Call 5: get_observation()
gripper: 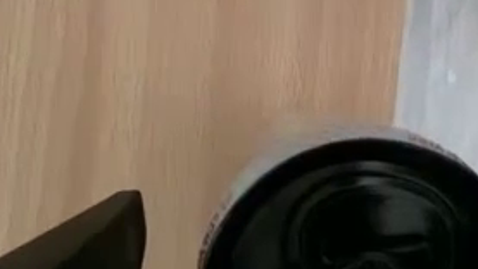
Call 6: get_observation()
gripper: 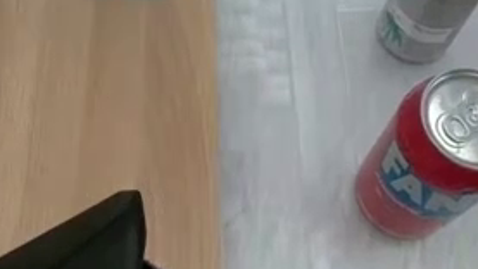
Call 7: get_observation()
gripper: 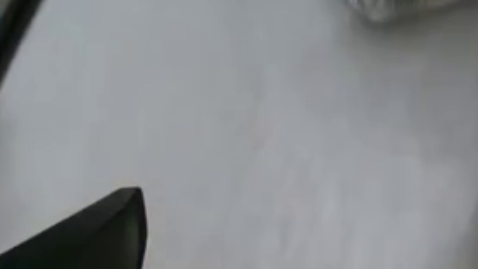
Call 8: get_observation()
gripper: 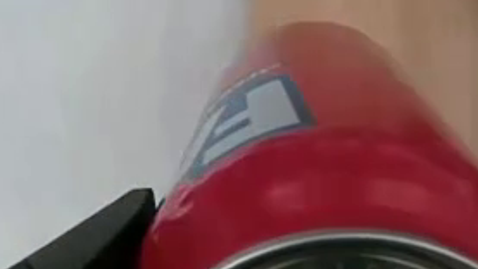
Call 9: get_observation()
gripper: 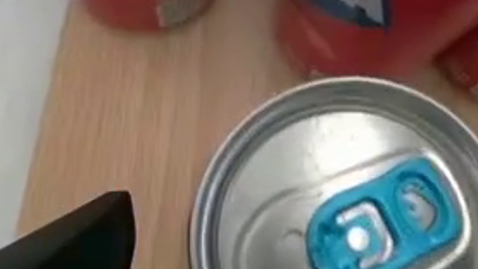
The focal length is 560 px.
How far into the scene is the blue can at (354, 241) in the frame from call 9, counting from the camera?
96 mm
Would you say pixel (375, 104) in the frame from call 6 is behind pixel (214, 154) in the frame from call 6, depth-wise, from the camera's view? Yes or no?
Yes
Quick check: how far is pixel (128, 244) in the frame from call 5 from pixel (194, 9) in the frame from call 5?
162 mm
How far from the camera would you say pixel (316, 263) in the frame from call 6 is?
355 mm
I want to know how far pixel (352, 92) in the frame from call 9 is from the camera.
103 mm
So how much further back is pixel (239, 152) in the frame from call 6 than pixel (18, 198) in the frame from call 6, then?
65 mm
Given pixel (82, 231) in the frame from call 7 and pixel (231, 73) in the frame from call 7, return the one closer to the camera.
Pixel (82, 231) in the frame from call 7
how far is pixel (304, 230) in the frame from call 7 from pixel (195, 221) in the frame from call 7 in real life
55 mm
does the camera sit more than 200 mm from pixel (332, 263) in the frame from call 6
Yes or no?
Yes
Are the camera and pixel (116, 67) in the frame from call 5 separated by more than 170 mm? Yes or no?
Yes
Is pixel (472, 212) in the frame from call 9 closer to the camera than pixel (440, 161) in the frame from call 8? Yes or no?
No
